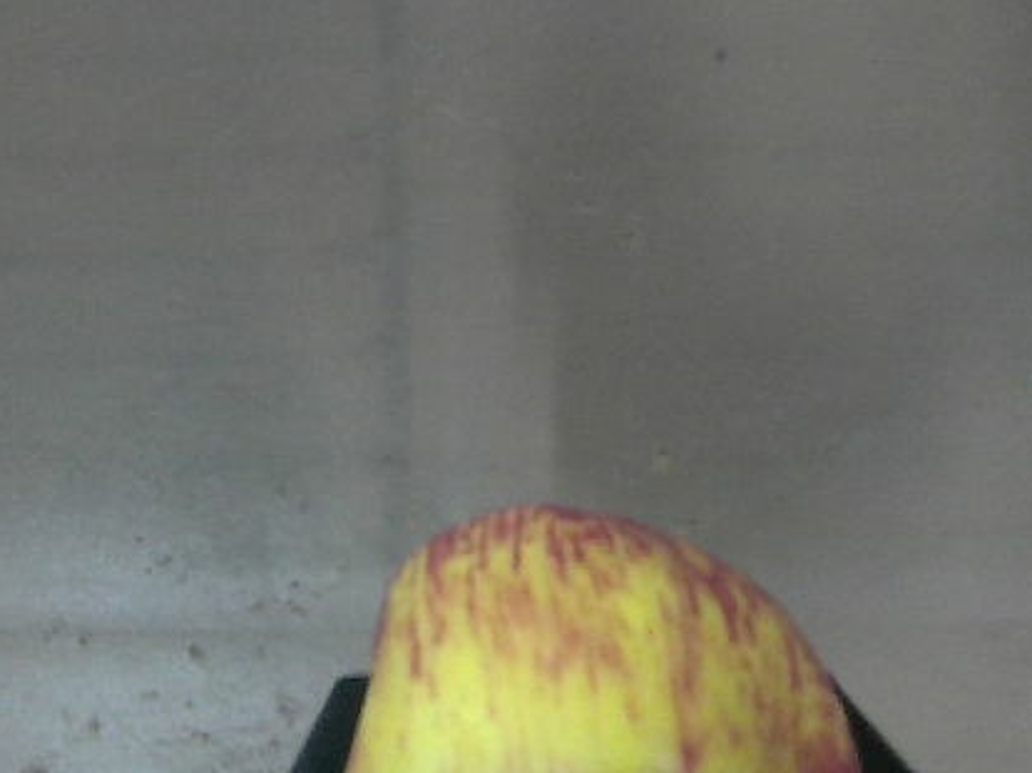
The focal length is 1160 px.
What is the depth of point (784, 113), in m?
0.218
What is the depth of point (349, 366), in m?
0.221
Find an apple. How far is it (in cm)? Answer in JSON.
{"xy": [603, 727], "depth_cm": 10.7}
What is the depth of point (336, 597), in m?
0.224
